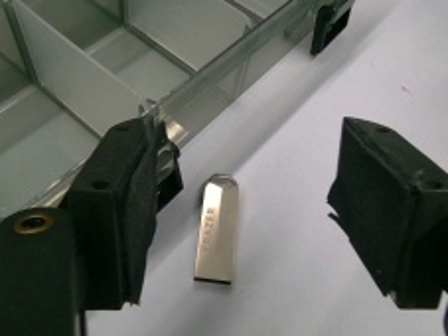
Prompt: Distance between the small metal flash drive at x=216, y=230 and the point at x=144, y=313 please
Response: 3.4 cm.

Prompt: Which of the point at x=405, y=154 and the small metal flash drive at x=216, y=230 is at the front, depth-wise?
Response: The point at x=405, y=154.

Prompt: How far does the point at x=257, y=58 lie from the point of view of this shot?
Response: 16.8 cm.

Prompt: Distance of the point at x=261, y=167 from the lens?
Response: 16.4 cm.

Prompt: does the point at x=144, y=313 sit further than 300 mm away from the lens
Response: Nope.

